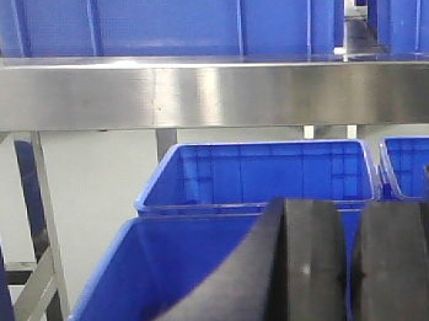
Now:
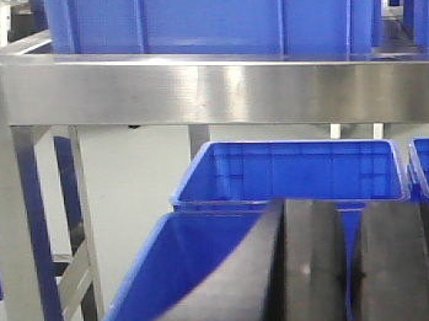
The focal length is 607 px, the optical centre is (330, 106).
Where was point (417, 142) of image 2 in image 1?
[388, 141]
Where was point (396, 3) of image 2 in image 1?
[362, 2]
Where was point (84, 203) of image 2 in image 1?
[47, 210]
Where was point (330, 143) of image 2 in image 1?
[300, 144]
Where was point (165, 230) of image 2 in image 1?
[129, 236]
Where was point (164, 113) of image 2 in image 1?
[119, 118]
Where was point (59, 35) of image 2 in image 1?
[8, 38]
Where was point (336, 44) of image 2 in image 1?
[296, 45]
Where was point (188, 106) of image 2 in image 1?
[145, 110]
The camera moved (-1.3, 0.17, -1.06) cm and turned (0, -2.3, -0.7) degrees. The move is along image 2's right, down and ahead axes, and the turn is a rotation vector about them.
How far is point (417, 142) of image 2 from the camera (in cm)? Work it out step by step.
In image 1: (388, 141)
Lens distortion: small
Without the rotation = (388, 141) rotated by (0, 2.3, 0.7) degrees = (412, 142)
Disparity in x = 412 - 417 = -5 px, too small to triangulate
Depth ≈ 135.8 cm
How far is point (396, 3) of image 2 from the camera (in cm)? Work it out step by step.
In image 1: (362, 2)
Lens distortion: small
Without the rotation = (362, 2) rotated by (0, 2.3, 0.7) degrees = (388, 2)
Disparity in x = 388 - 396 = -8 px, too small to triangulate
Depth ≈ 79.3 cm
